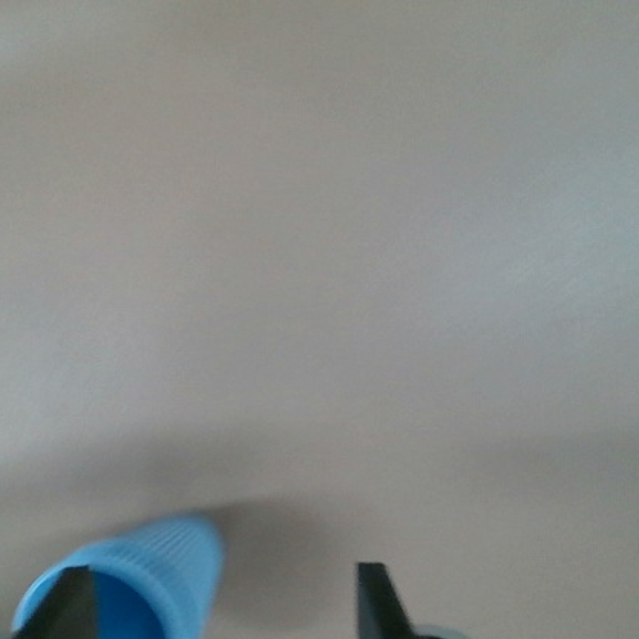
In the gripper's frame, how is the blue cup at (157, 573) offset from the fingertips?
You'd move 1.3 inches to the left, 1.4 inches down and 3.3 inches forward.

